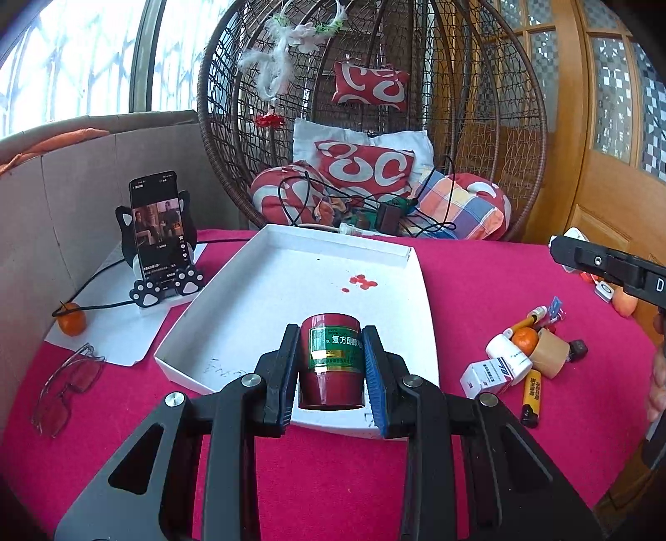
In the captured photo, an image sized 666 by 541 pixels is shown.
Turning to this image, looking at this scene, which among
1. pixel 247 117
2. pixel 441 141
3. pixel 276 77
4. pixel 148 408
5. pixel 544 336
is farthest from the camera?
pixel 441 141

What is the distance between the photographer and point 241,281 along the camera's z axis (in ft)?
1.11

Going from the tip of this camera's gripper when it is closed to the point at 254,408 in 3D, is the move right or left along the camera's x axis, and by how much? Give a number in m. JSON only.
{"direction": "left", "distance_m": 0.022}

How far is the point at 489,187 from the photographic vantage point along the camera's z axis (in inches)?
22.10

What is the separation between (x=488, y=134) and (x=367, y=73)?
51.4cm

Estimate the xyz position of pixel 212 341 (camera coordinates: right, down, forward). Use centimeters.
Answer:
(-12.8, 7.4, 25.3)

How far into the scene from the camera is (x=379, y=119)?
951 millimetres

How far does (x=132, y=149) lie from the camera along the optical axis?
37.5cm

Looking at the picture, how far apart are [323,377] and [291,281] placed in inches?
10.91

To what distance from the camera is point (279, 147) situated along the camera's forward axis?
817 mm

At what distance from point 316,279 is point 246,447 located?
1.056 feet

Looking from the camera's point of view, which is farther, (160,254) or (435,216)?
(435,216)

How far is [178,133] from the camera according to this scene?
1.837ft

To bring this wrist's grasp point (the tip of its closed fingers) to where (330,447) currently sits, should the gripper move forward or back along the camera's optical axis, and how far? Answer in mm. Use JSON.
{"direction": "forward", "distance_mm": 44}

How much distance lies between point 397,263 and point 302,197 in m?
0.24

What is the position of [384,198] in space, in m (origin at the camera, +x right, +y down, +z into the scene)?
(0.186, -0.251, 0.830)

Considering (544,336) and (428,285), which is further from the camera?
(428,285)

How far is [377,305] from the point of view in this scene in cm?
33.1

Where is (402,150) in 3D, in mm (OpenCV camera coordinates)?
(287, -481, 897)

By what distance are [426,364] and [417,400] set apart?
182mm

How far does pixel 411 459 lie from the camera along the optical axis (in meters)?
0.05

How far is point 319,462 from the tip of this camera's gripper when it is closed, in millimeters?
120

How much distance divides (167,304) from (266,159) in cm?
62.7

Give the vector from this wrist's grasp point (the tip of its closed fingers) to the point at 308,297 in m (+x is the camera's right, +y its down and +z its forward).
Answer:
(-0.027, -0.002, 0.203)

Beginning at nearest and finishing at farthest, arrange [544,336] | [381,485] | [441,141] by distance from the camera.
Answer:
[381,485] → [544,336] → [441,141]

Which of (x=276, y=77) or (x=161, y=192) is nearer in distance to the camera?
(x=161, y=192)

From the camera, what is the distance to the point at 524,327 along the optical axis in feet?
0.86
